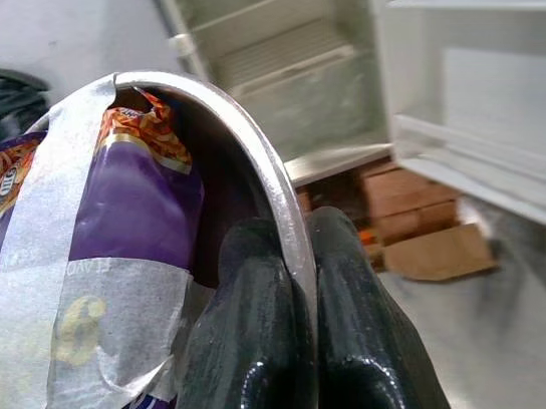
Of pixel 447,82 and pixel 214,97, the camera is farther from pixel 447,82.
Comparing how far pixel 122,246 and pixel 461,371 are from the camera, the nearer is pixel 122,246.
Measured from the camera, the purple snack packet at 107,237 is 9.3 centimetres away.
Judging by eye, pixel 174,10 is 78.0 centimetres from the camera.
